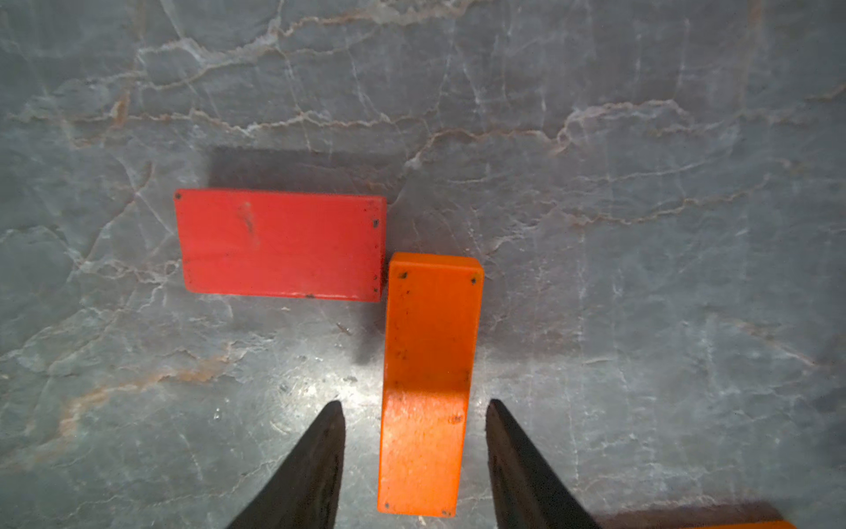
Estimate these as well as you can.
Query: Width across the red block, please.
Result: 29 millimetres.
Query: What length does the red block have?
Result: 61 millimetres.
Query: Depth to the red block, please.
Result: 90 millimetres.
